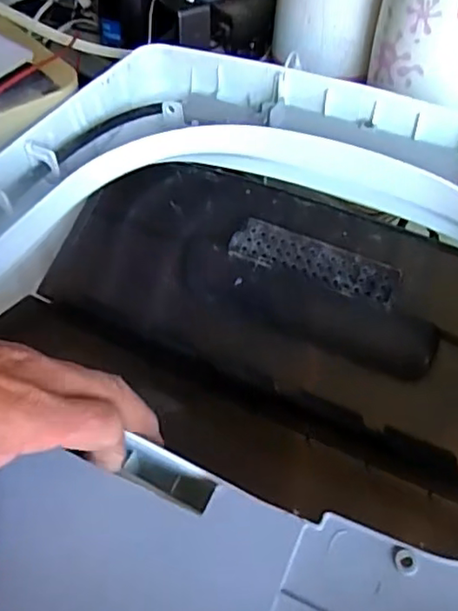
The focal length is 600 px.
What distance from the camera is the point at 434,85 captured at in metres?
0.673

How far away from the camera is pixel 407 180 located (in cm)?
51.7

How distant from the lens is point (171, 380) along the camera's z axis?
0.564 m

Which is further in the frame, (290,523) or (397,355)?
(397,355)

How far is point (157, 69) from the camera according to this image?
26.18 inches

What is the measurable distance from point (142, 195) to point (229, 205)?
0.337 feet

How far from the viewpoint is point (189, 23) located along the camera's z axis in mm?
718

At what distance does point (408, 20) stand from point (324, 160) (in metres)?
0.234

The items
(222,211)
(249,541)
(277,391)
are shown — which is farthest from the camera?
(222,211)

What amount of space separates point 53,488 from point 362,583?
0.163 m

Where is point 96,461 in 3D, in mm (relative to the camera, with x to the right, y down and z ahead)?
(-70, 82, 334)

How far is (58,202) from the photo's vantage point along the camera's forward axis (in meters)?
0.513

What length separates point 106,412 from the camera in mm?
327

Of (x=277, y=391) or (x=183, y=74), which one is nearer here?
(x=277, y=391)

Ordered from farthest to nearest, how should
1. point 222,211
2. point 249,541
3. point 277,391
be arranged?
1. point 222,211
2. point 277,391
3. point 249,541

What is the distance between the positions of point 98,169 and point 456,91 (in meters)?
0.428

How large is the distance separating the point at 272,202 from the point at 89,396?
0.333 metres

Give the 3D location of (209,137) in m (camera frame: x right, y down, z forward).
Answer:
(-0.019, -0.160, 0.562)

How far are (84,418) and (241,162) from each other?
0.357m

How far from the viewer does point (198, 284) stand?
0.587 metres

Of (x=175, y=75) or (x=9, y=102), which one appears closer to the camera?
(x=9, y=102)

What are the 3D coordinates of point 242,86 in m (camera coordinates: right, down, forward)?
(0.014, -0.245, 0.651)

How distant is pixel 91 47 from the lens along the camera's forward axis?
2.468 ft
